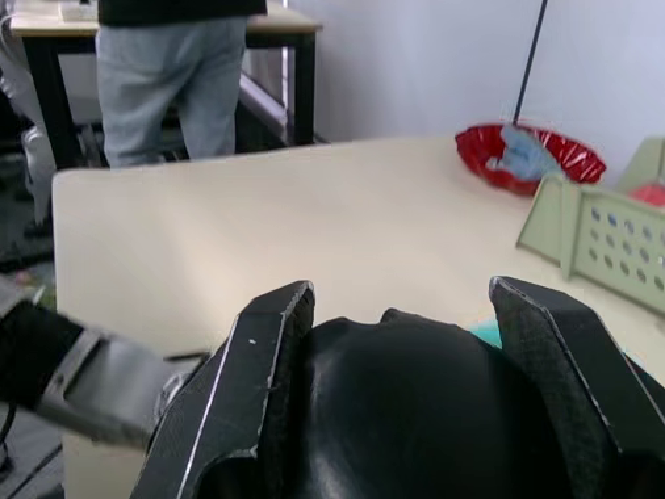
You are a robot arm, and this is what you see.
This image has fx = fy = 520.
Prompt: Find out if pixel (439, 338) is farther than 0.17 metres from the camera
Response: No

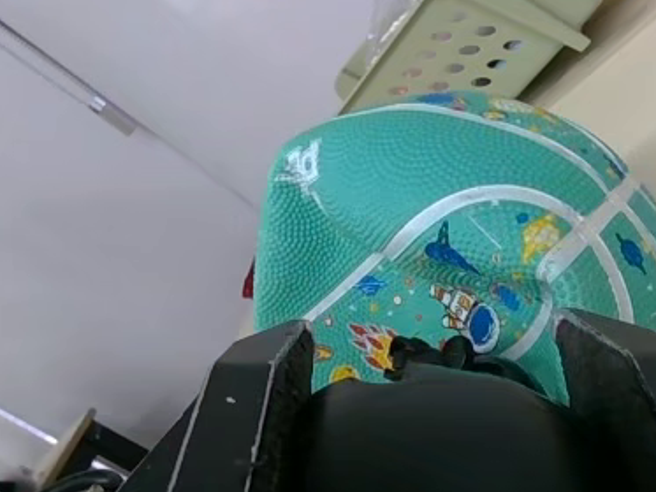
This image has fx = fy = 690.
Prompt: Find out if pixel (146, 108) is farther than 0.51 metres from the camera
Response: Yes

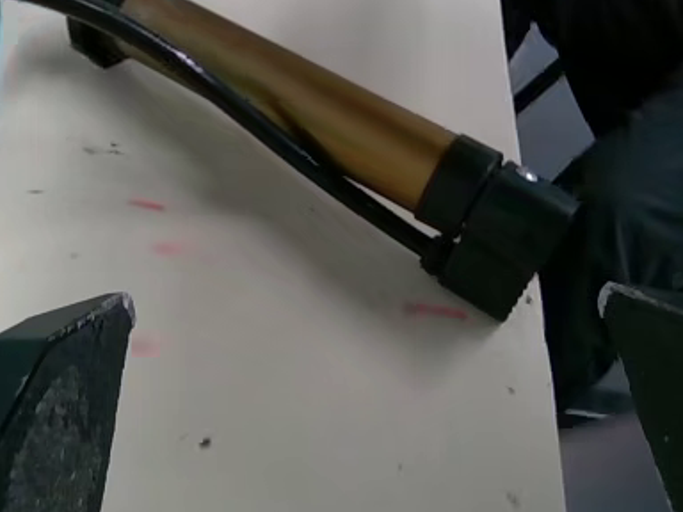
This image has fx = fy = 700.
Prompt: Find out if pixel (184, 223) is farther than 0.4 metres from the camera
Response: No

